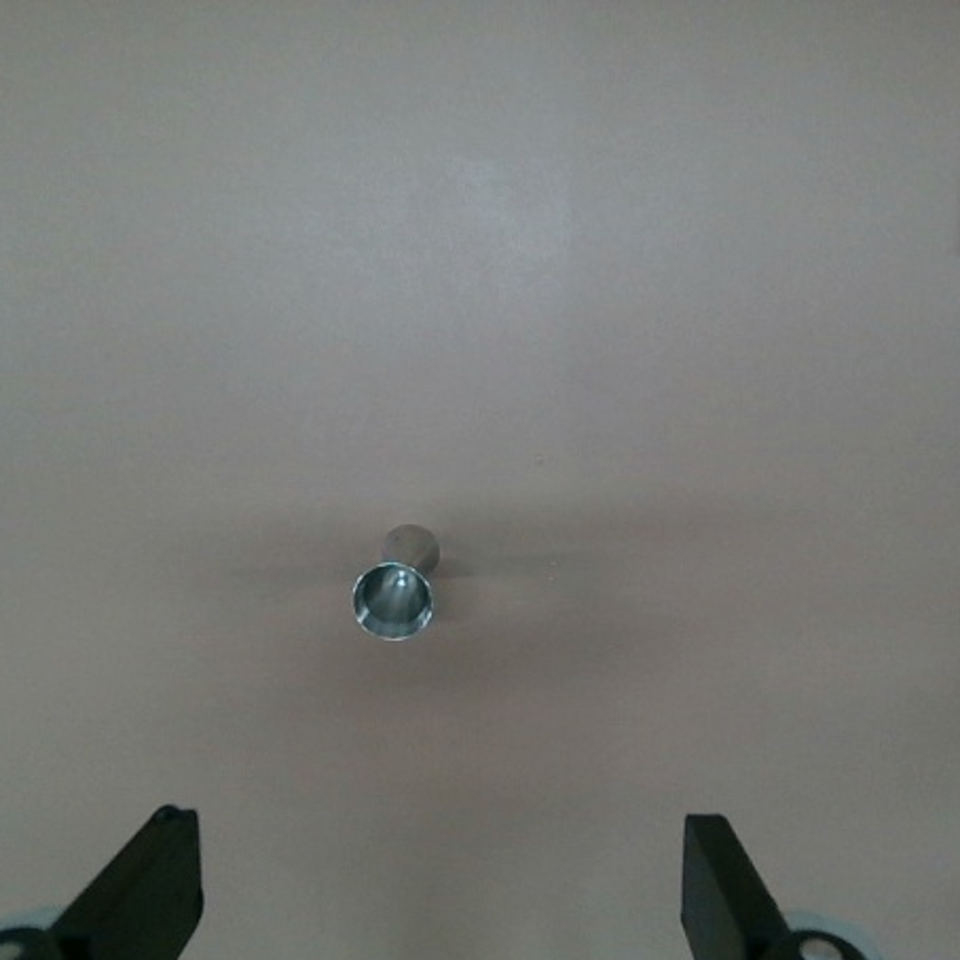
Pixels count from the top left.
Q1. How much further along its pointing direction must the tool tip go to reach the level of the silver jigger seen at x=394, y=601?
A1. 0.336 m

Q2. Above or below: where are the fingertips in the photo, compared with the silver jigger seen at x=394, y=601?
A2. Below

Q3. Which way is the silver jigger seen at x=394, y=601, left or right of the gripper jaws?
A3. Left

